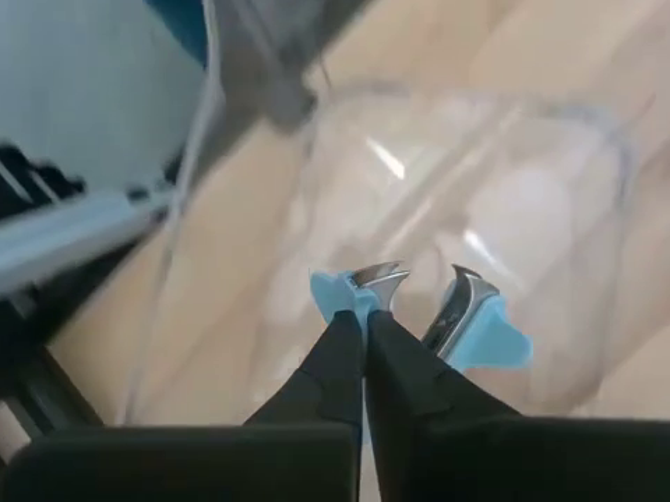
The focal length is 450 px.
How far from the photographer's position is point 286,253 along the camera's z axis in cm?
20.8

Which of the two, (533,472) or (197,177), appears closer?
(533,472)

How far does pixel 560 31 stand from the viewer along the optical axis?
205 mm

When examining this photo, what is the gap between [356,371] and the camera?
7.3 cm

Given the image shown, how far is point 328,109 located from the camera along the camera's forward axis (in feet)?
0.704

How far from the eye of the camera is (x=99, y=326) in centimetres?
21.6

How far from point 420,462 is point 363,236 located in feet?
0.481

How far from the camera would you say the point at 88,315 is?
217mm

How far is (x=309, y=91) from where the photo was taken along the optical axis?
218 mm

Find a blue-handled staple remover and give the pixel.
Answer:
(468, 320)

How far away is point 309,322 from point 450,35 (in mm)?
148

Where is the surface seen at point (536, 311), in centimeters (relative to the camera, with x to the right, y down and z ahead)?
(8.3, 2.5, 19.0)

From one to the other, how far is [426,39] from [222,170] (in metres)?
0.115

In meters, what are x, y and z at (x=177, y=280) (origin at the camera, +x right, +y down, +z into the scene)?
(-0.075, 0.014, 0.214)

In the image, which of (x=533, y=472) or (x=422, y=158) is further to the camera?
(x=422, y=158)

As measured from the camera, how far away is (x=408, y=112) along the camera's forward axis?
20.9 cm

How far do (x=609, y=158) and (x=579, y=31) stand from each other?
2.36 inches
